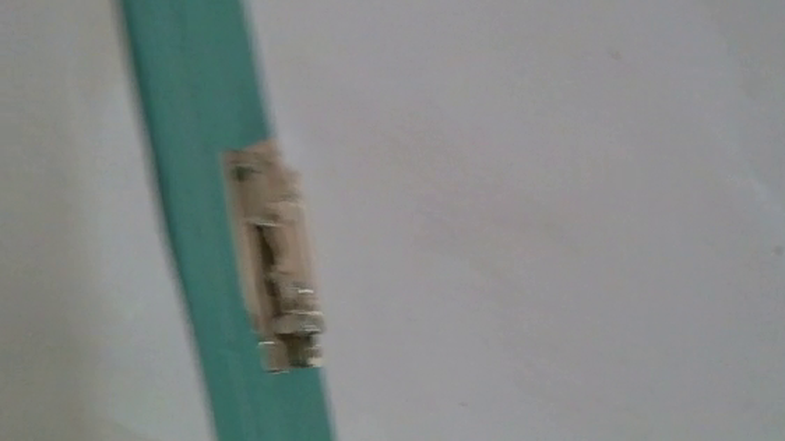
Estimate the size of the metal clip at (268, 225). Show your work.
Actual span: about 9.9 cm
Edge pixels: (254, 146), (294, 367)
Span in the image = sqrt((294 - 254)^2 + (367 - 146)^2) = 225 px
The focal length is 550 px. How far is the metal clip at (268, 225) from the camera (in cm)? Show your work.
Depth = focal length * actual span / span in the image = 550 * 9.9 / 225 = 24.2 cm
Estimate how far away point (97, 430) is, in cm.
27.8
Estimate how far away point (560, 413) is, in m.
0.218
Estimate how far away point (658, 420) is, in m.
0.209
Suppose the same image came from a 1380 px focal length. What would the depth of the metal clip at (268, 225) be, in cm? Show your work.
Depth = focal length * actual span / span in the image = 1380 * 9.9 / 225 = 60.7 cm
